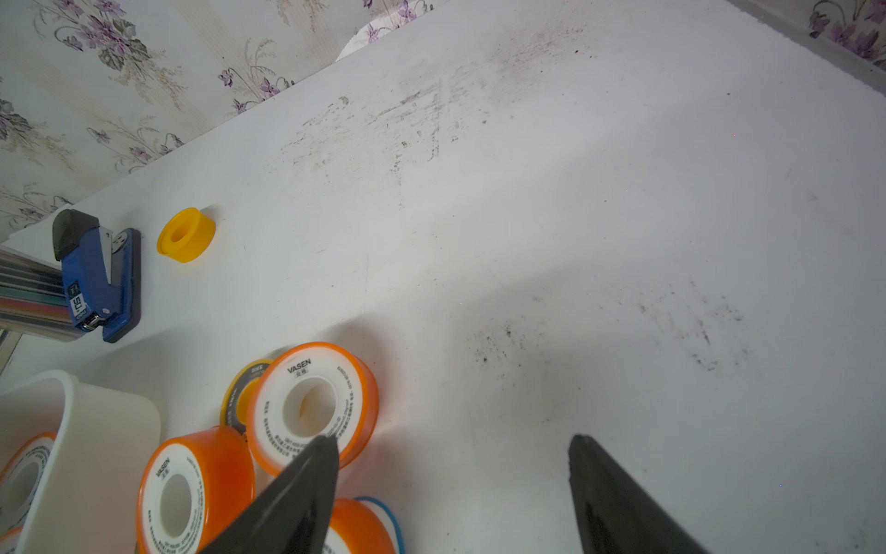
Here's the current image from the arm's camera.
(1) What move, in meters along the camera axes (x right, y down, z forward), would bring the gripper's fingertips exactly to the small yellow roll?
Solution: [-0.273, -0.089, 0.231]
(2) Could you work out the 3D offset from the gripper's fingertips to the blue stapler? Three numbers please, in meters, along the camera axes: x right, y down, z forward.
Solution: [-0.350, -0.044, 0.215]
